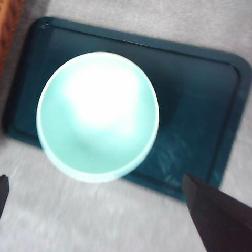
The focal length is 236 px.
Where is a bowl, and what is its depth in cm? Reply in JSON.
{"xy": [97, 115], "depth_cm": 27.6}
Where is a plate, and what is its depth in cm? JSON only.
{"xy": [202, 105], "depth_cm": 25.4}
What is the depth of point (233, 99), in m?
0.25
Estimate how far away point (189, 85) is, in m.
0.26
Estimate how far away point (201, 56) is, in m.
0.26
